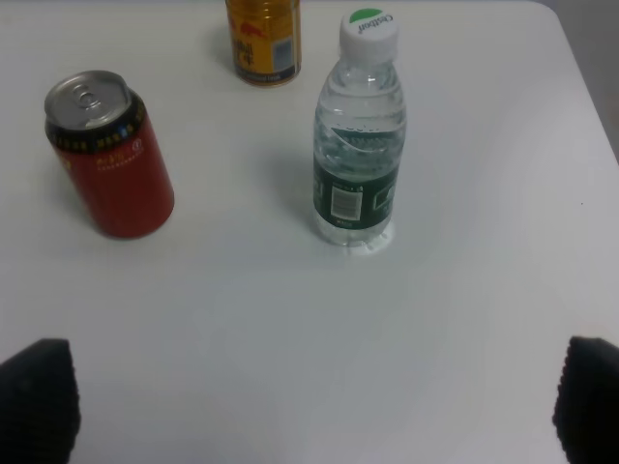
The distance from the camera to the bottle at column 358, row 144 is 35.6 cm.
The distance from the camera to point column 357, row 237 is 42.8 cm.
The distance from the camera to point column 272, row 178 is 48.5 cm.
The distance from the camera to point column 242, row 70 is 55.0 cm.
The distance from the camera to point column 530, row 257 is 43.8 cm.
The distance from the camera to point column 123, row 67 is 57.0 cm.
